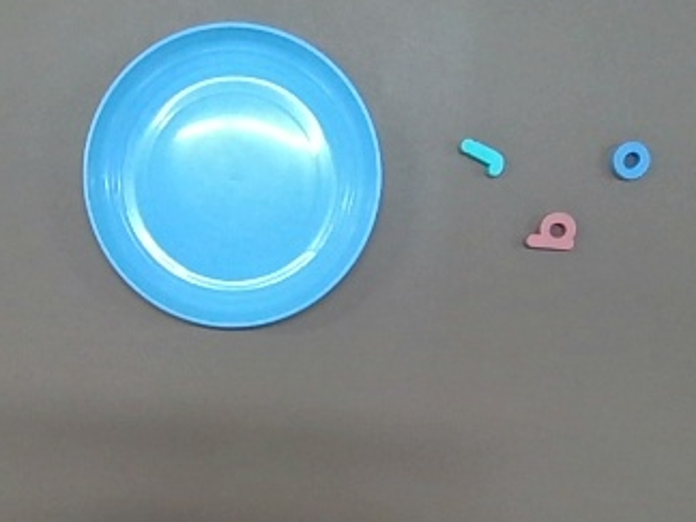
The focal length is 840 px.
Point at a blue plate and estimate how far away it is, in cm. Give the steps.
Pixel: (230, 145)
Opposite edges: (233, 24), (233, 327)
Apparent size = 327 − 24 = 303 px
True size ≈ 19.8 cm
Distance = focal length × true size / apparent size = 840 × 19.8 / 303 = 54.9 cm
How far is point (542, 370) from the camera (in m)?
0.595
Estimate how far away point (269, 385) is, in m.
0.599
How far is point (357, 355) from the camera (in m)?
0.595
